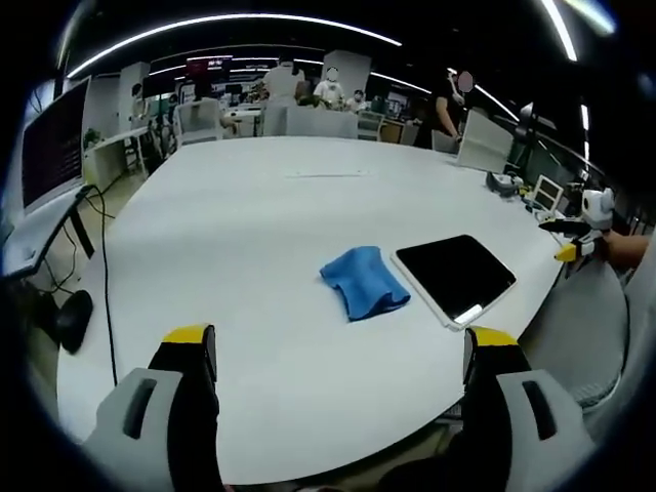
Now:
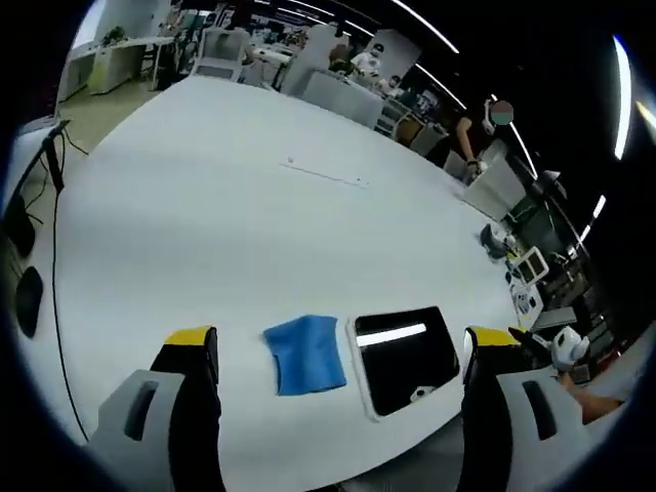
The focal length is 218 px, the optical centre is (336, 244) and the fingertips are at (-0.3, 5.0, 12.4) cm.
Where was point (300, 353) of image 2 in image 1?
[358, 278]
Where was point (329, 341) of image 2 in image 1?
[379, 264]
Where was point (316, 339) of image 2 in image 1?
[367, 263]
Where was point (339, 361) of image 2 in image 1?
[395, 279]
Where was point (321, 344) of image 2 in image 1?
[373, 267]
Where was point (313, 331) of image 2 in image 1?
[362, 258]
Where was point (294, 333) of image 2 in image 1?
[347, 266]
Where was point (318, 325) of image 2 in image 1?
[365, 253]
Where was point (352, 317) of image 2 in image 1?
[392, 251]
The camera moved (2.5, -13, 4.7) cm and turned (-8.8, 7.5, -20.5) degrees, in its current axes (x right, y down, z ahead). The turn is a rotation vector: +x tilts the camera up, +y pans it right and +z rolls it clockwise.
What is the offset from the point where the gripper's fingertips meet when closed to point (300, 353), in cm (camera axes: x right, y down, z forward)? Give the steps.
Match in image 1: (358, 278)
Lens distortion: too large to triangulate
Depth by eye ≈ 23.6 cm
Right of the camera ≈ -4.4 cm
Down from the camera ≈ 13.0 cm
Offset = (right, down, depth) − fingertips = (-4.4, 13.0, 23.6) − (-0.3, 5.0, 12.4) = (-4.1, 8.0, 11.2) cm
Between the fingers? no
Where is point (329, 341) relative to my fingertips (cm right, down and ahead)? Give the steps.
Match in image 1: (379, 264)
Lens distortion: too large to triangulate
Depth by eye ≈ 25.7 cm
Right of the camera ≈ -0.9 cm
Down from the camera ≈ 12.4 cm
Offset = (right, down, depth) − fingertips = (-0.9, 12.4, 25.7) − (-0.3, 5.0, 12.4) = (-0.6, 7.4, 13.3) cm
Between the fingers? no
